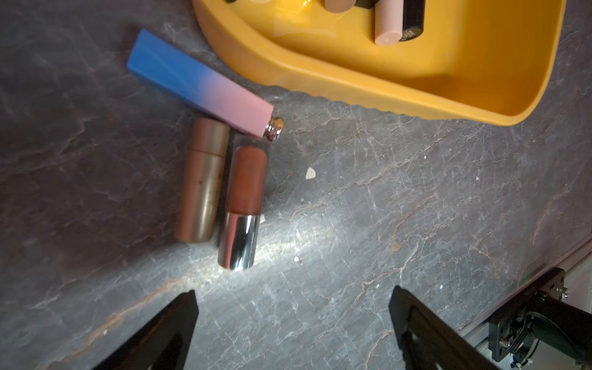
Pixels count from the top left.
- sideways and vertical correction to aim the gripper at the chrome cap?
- left 3.2 cm, then up 0.3 cm
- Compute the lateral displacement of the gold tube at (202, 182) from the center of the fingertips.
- left 5.0 cm
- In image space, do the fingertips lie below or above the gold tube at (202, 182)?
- below
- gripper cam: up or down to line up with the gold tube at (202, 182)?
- up
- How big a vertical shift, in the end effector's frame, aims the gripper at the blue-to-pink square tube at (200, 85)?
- up 8.2 cm
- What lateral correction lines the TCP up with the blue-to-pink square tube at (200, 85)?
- left 4.8 cm
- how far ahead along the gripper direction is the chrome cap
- roughly 3.4 cm
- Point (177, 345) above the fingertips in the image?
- no
